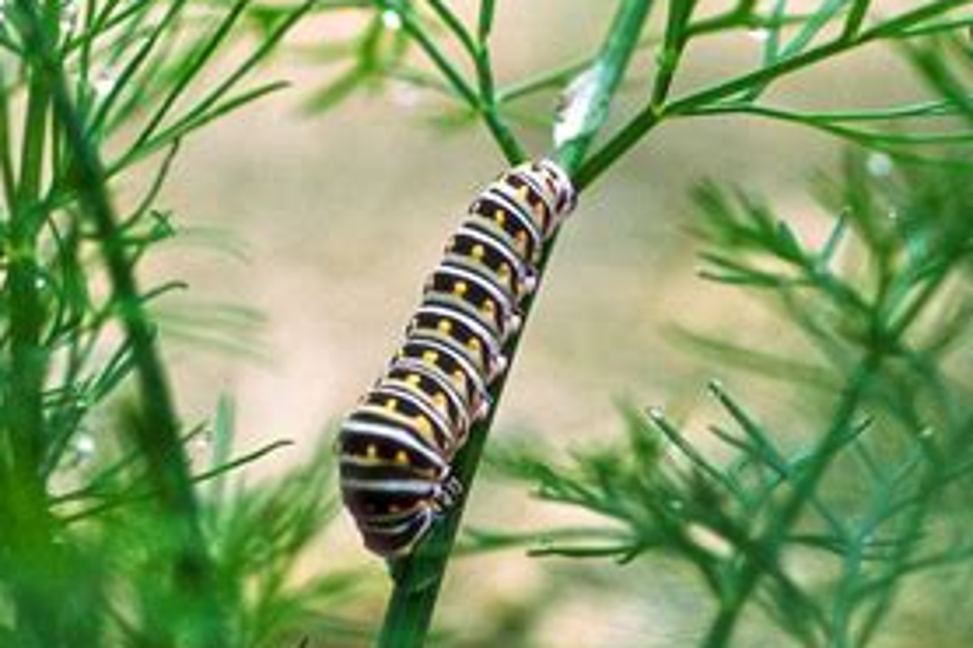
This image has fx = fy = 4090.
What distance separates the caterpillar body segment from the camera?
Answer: 359 mm
